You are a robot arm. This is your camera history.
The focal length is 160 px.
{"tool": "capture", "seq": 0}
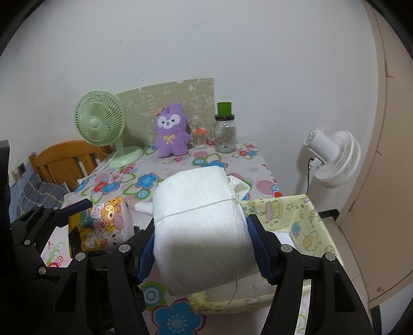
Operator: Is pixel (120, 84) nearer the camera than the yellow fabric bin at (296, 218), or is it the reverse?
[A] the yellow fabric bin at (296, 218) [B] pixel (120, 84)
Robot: [A] the yellow fabric bin at (296, 218)
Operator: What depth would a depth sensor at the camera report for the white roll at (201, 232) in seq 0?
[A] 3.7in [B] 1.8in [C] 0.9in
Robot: [A] 3.7in
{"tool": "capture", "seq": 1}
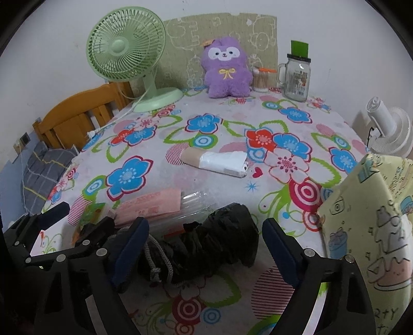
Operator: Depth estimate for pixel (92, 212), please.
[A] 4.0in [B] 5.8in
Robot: [B] 5.8in
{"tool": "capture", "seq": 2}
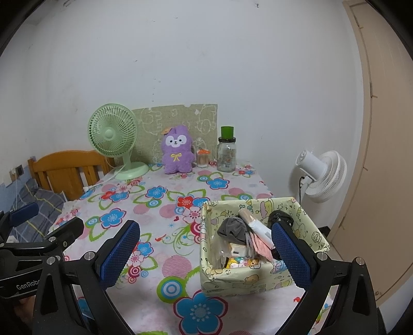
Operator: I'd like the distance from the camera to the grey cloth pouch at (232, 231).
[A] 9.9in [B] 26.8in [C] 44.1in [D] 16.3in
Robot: [A] 9.9in
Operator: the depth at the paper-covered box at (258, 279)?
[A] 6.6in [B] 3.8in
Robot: [A] 6.6in
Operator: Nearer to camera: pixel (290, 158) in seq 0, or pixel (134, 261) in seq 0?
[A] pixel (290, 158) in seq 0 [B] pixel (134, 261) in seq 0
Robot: [B] pixel (134, 261) in seq 0
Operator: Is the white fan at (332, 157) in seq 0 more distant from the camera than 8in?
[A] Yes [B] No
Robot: [A] Yes
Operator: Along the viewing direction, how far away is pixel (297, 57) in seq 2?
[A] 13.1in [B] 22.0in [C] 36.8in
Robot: [B] 22.0in
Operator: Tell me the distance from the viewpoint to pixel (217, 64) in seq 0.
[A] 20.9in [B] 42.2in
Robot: [A] 20.9in
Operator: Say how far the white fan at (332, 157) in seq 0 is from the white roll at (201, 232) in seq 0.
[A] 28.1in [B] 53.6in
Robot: [A] 28.1in
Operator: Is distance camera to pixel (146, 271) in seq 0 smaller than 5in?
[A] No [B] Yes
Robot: [B] Yes
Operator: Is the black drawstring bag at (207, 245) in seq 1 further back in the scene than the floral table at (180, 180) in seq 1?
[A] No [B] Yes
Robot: [A] No
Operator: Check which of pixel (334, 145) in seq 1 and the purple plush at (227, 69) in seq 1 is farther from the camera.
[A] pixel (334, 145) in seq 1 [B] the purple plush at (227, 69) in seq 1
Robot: [B] the purple plush at (227, 69) in seq 1
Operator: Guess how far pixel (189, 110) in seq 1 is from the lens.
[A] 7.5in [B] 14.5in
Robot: [B] 14.5in
